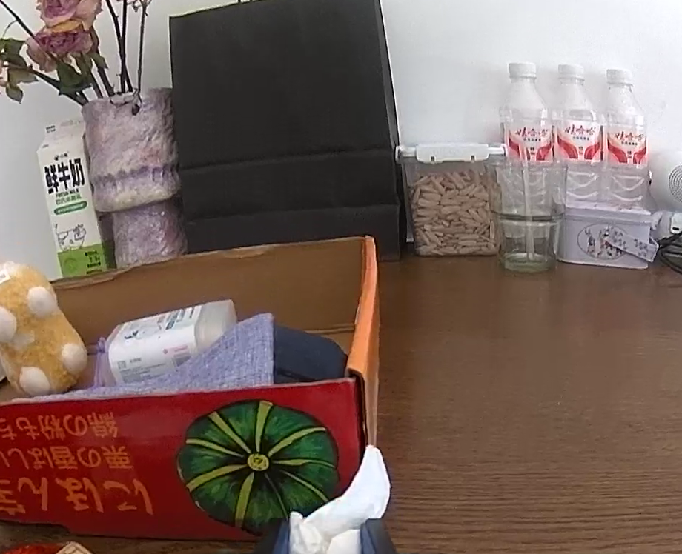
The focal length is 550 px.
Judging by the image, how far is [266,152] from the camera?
624 mm

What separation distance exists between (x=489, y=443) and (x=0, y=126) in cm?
91.7

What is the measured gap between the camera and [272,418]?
7.01 inches

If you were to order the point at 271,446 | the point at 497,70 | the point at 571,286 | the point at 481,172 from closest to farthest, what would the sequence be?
the point at 271,446, the point at 571,286, the point at 481,172, the point at 497,70

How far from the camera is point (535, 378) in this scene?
12.42 inches

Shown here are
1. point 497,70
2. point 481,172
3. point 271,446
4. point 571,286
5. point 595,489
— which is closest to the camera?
point 271,446

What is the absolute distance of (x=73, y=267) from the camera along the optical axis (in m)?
0.723

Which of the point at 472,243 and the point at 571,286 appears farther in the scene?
the point at 472,243

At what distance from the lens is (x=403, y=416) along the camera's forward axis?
288mm

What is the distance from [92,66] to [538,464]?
2.165 feet

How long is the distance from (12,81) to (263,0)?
0.328m

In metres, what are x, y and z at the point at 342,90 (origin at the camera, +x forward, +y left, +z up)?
(0.586, -0.003, 0.208)

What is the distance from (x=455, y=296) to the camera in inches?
18.84

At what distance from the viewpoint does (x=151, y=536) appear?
20.1 cm

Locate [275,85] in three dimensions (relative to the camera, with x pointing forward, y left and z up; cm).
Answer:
(60.5, 7.2, 22.3)

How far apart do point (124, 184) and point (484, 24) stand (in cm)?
49.3

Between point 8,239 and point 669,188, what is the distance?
101.2cm

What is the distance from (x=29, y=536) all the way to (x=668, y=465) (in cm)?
30.7

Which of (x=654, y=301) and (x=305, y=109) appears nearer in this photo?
(x=654, y=301)

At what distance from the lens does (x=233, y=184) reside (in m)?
0.638

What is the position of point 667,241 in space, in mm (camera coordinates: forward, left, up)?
(593, -396, 63)

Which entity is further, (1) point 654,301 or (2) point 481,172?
(2) point 481,172

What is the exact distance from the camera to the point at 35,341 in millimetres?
325
